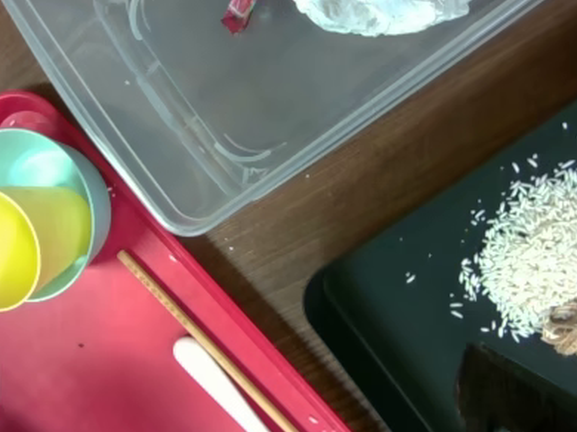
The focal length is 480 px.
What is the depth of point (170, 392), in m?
0.36
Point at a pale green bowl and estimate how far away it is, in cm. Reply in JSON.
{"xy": [14, 157], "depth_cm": 34.9}
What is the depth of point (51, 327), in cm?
38.7
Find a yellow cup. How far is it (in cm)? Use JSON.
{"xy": [11, 231], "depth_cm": 31.3}
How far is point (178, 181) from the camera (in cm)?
26.7
